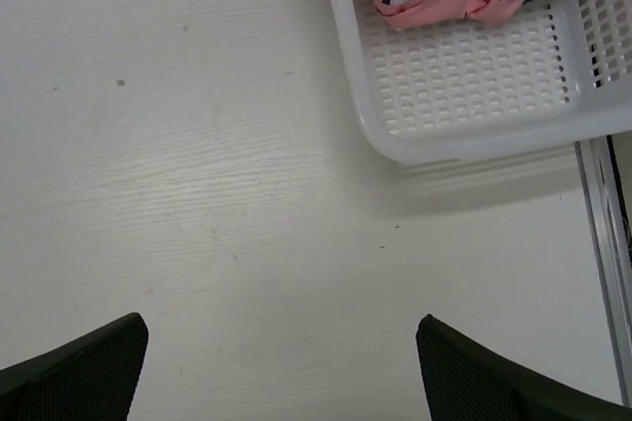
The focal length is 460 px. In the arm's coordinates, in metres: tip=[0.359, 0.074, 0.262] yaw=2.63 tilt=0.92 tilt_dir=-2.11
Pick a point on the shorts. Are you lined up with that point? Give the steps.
Shorts: at (439, 1)
Where the gripper would land, going straight down: (284, 302)
Error right in the image ≈ 0.122 m
Error up in the image ≈ 0.240 m
Image right, in the arm's axes = (cos(yaw), sin(yaw)) = (cos(2.63), sin(2.63)) = (-0.872, 0.490)
Image up, in the arm's axes = (-sin(yaw), cos(yaw)) = (-0.490, -0.872)
Move = error right × image right + error up × image up = 0.122 × (-0.872, 0.490) + 0.240 × (-0.490, -0.872) = (-0.224, -0.149) m
New position = tip + move = (0.359, 0.074) + (-0.224, -0.149) = (0.135, -0.075) m
Length of the move = √((-0.224)² + (-0.149)²) = 0.269 m
Lined up (within 0.02 m)? 0.269 ≥ 0.02, so no
